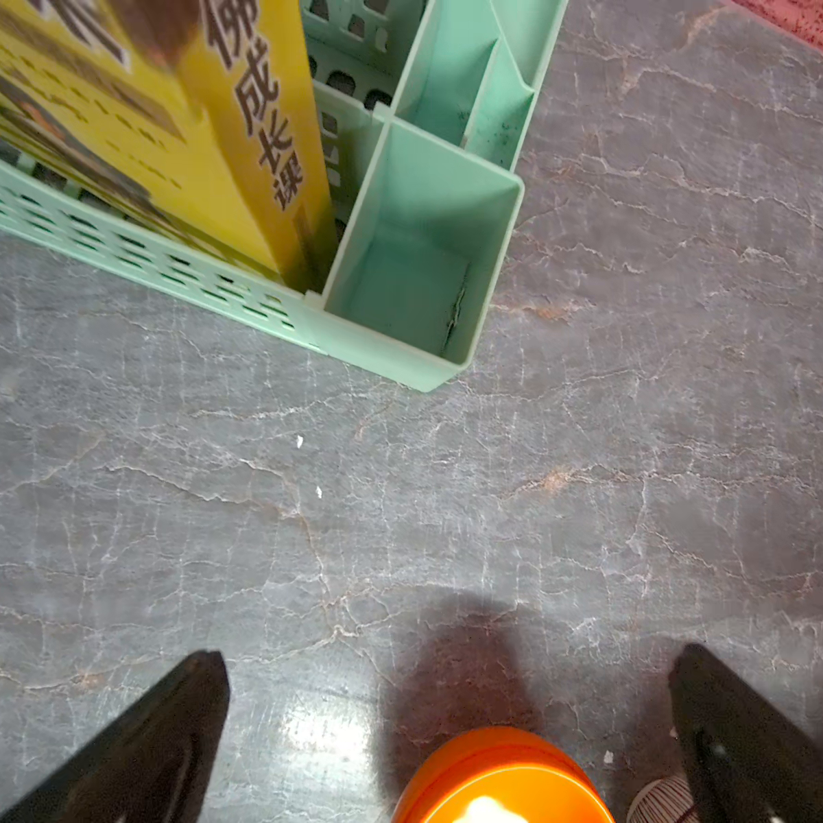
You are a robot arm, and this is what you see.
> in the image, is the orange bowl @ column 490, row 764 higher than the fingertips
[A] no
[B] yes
A
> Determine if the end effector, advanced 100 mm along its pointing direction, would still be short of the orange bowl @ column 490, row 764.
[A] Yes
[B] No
B
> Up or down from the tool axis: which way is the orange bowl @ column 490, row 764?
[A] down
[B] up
A
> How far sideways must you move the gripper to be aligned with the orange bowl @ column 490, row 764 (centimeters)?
Right 1.9 cm.
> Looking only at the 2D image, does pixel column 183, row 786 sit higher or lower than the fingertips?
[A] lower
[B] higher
A
